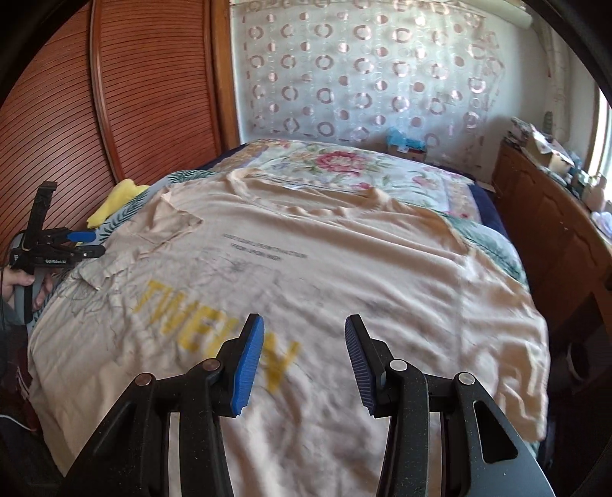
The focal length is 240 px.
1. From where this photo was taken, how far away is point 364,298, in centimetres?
16.5cm.
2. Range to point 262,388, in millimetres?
121mm.
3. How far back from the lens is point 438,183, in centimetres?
96.1cm.
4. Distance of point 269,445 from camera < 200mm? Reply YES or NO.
YES.
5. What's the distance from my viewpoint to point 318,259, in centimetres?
19.8cm.
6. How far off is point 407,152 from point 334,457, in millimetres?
1815mm.
